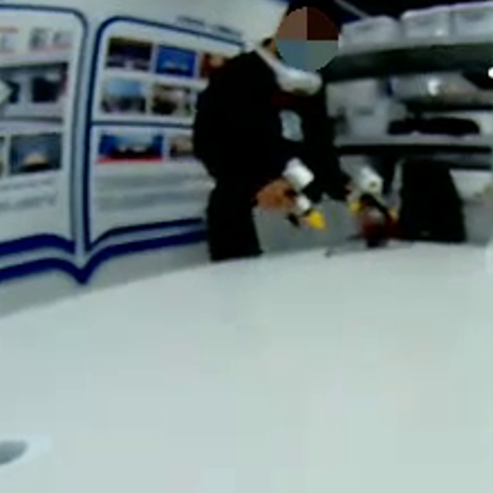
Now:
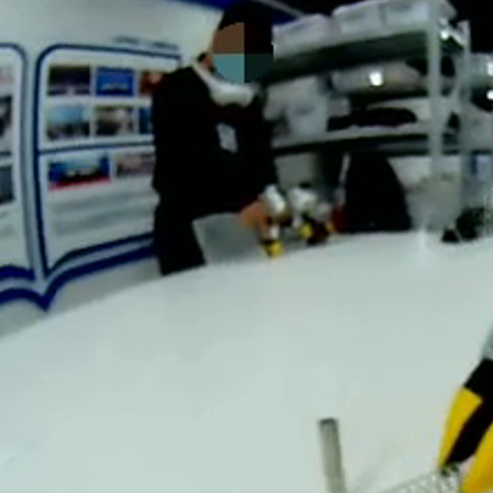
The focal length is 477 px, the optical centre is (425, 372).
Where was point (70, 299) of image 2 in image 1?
[113, 276]
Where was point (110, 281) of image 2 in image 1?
[156, 262]
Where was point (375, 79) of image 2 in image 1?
[432, 89]
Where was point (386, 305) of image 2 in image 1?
[472, 317]
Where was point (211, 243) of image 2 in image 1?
[267, 234]
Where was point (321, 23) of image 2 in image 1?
[389, 25]
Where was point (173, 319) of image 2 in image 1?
[233, 306]
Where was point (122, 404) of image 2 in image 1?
[183, 397]
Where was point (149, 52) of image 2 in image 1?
[212, 35]
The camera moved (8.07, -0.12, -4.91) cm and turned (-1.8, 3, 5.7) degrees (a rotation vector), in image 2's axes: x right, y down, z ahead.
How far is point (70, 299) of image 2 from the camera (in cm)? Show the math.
Same point in image 1: (113, 276)
Lens distortion: too large to triangulate
Estimated depth ≈ 178.8 cm
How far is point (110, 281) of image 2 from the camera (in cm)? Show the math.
Same point in image 1: (156, 262)
Lens distortion: too large to triangulate
Estimated depth ≈ 200.9 cm
